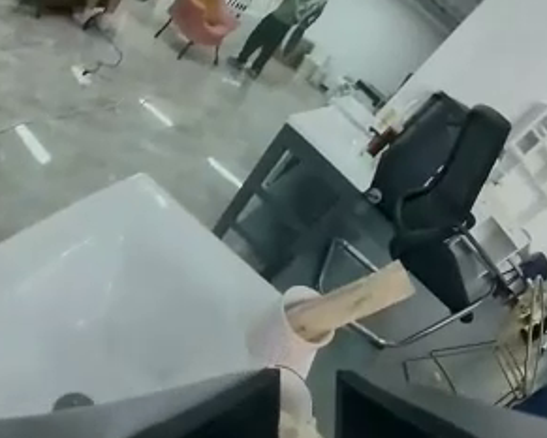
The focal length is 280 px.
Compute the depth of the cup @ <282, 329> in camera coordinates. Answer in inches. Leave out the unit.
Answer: 12.5
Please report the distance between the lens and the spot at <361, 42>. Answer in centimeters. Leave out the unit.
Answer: 395.7
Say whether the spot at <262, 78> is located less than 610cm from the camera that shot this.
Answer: yep
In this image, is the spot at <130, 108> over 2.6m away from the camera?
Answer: nope
